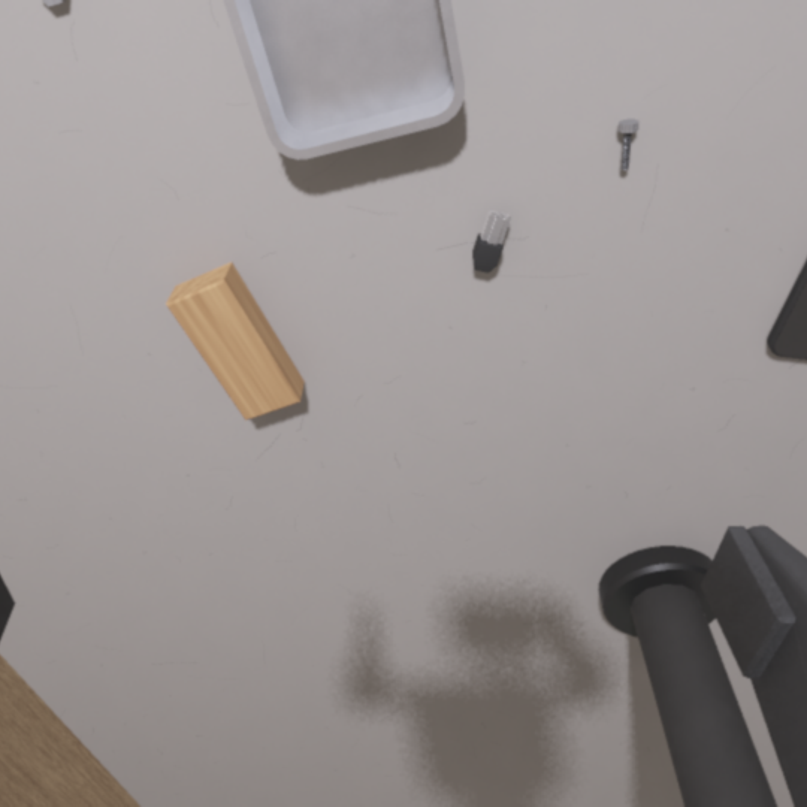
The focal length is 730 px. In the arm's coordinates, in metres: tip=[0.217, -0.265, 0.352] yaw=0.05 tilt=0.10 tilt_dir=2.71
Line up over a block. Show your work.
Block: pixel (236, 341)
Spot straight below the gripper: (399, 63)
Gap right in the picture ~ -0.093 m
Gap up in the picture ~ -0.147 m
Picture right, in the arm's axes = (cos(yaw), sin(yaw)) = (cos(0.05), sin(0.05)) = (0.999, 0.050)
Picture up, in the arm's axes = (-sin(yaw), cos(yaw)) = (-0.050, 0.999)
Move = gap right * picture right + gap up * picture up = -0.093 * (0.999, 0.050) + (-0.147) * (-0.050, 0.999) = (-0.086, -0.152) m
Goal = tip + move = (0.217, -0.265) + (-0.086, -0.152) = (0.131, -0.417) m
Distance to move = sqrt((-0.086)**2 + (-0.152)**2) = 0.175 m
Already lined up (within 0.02 m)? 0.175 >= 0.02, so no
